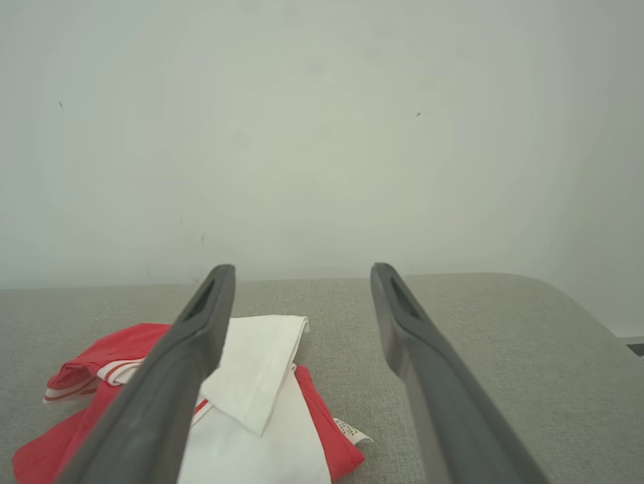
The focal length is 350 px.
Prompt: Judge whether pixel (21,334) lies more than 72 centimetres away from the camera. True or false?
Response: False.

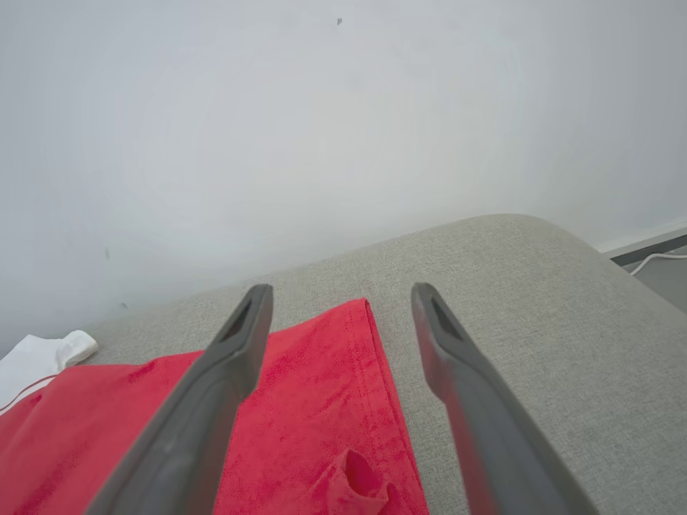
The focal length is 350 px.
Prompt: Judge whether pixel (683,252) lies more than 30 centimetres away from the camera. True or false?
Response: True.

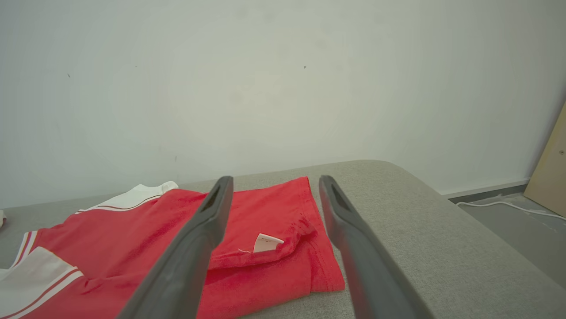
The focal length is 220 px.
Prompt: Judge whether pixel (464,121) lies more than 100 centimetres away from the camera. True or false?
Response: False.

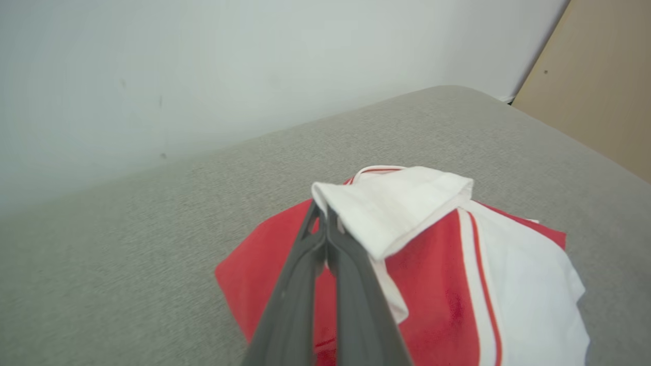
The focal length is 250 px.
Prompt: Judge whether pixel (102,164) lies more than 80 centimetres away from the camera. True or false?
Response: False.

